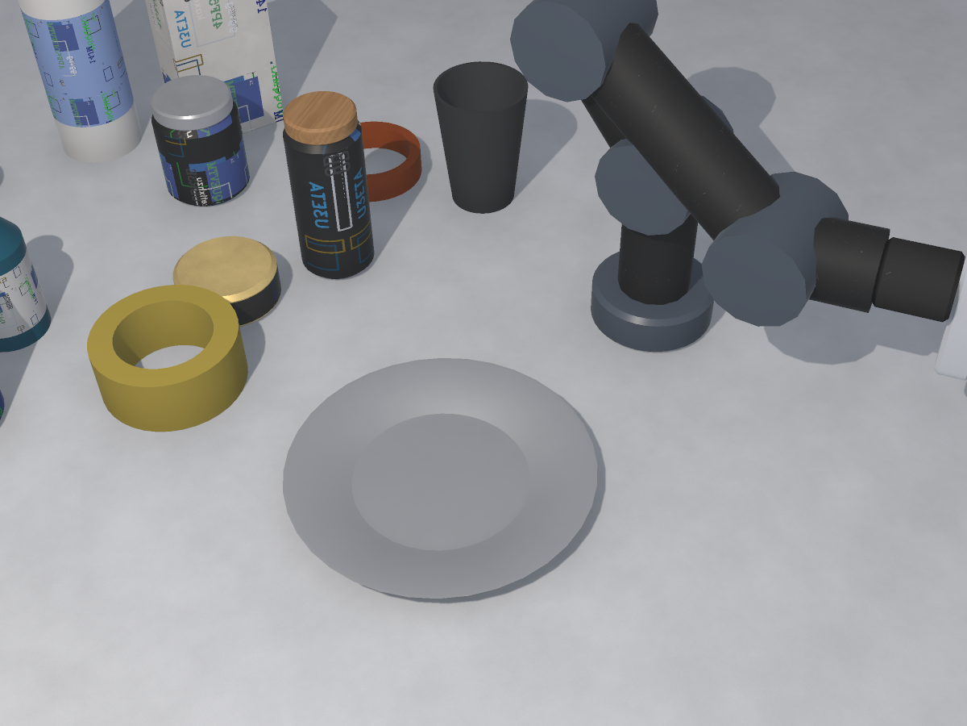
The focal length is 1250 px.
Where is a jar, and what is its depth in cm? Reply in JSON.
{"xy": [200, 140], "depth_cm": 108.6}
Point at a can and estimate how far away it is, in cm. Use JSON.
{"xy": [234, 274], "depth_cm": 101.8}
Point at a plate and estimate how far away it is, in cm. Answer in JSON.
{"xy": [440, 477], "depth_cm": 90.0}
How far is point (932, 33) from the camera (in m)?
1.335
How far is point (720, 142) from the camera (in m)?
0.848
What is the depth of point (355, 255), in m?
1.048
